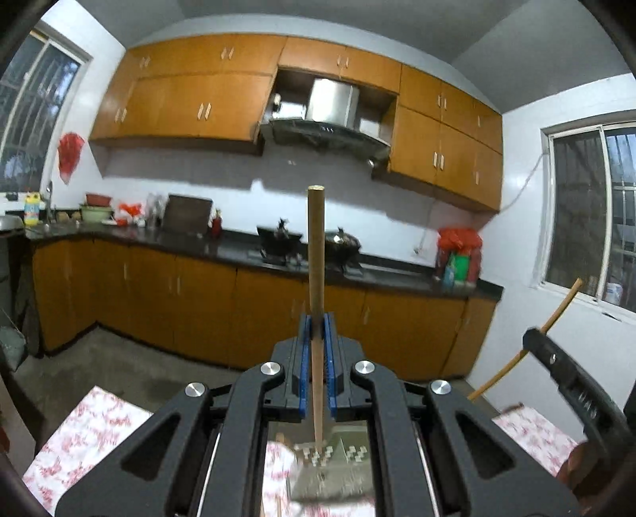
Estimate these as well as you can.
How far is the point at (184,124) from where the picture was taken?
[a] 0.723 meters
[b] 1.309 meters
[b] 1.309 meters
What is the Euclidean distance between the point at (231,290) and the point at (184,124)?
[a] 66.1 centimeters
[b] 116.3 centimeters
[b] 116.3 centimeters
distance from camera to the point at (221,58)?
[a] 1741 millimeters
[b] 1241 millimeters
[b] 1241 millimeters
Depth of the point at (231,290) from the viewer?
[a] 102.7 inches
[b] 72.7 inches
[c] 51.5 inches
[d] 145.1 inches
[c] 51.5 inches
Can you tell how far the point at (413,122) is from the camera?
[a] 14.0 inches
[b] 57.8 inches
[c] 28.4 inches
[b] 57.8 inches
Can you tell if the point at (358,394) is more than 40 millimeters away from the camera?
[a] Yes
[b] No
[a] Yes
